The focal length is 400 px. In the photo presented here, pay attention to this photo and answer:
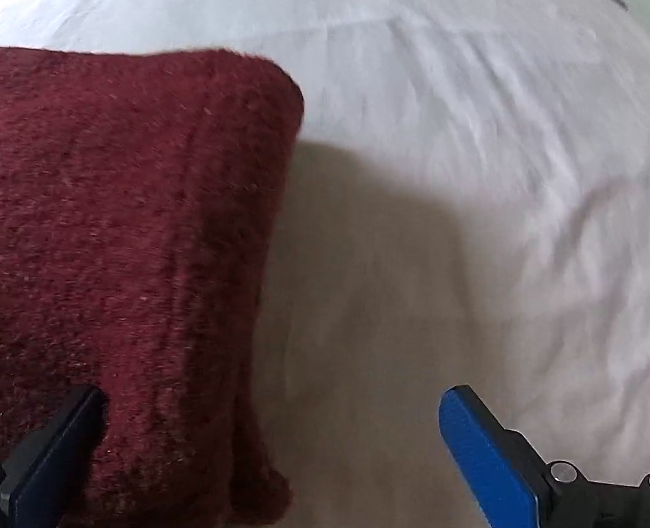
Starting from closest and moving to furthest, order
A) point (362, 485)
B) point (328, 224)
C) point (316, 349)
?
point (362, 485) < point (316, 349) < point (328, 224)

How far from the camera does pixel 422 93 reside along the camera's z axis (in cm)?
25.1

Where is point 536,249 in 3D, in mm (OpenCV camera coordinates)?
(120, -8, 201)

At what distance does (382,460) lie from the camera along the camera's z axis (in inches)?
5.85

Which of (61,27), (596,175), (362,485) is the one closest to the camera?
(362,485)

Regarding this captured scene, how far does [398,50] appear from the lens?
10.88 inches

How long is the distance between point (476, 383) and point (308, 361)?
7.8 cm

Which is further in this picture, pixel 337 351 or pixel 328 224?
pixel 328 224

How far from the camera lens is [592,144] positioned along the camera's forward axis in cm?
24.8

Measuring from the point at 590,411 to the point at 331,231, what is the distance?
170 mm

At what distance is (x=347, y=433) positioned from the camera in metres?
0.153

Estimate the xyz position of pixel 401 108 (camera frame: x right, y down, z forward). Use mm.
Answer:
(52, -101, 241)

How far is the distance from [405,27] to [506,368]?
0.287 m

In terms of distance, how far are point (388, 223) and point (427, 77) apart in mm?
138

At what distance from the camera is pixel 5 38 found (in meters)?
0.289

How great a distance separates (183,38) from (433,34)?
213 millimetres

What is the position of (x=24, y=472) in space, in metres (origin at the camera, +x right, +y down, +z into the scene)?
(-0.060, 0.043, 0.054)

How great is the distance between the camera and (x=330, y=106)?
23.7cm

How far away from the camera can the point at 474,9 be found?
34.9cm

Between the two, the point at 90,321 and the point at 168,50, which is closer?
the point at 90,321

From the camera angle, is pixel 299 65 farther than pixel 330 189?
Yes

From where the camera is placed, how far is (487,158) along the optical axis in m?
0.228

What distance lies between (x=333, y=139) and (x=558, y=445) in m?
0.207
